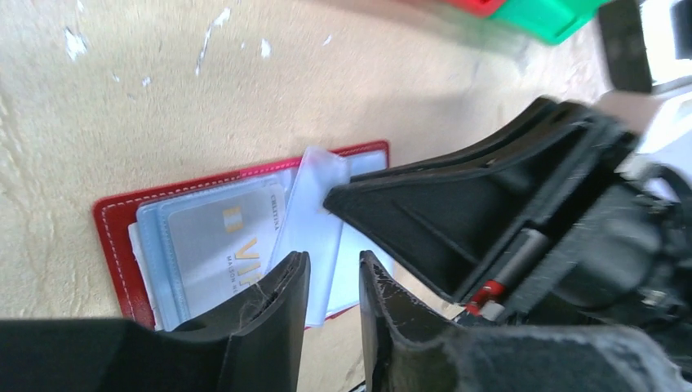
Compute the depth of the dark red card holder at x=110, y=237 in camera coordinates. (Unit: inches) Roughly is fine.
It's roughly 5 inches from the lens.
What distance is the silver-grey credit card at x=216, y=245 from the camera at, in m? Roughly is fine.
The depth is 0.15 metres.
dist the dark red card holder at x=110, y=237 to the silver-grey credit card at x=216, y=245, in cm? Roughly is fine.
It's about 4 centimetres.
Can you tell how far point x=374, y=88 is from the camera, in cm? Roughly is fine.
I'd say 21 centimetres.
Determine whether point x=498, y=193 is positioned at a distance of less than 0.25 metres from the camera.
yep
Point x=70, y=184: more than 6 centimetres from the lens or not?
yep
